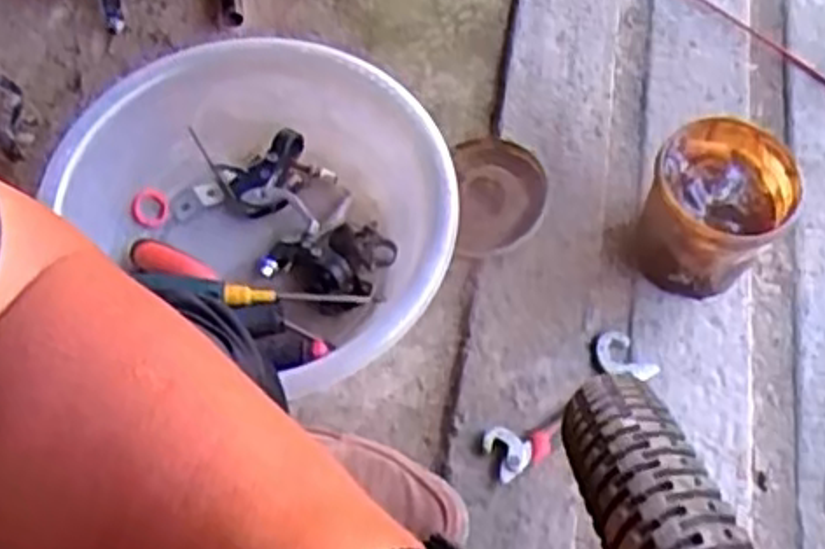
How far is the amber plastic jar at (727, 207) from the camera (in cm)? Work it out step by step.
Opposite edges: (711, 115), (711, 297)
Real size ≈ 17.7 cm
Size in pixels = 297 - 115 = 182 px
Focal length ≈ 980 px
Depth = focal length * real size / size in pixels = 980 * 17.7 / 182 = 95.3 cm
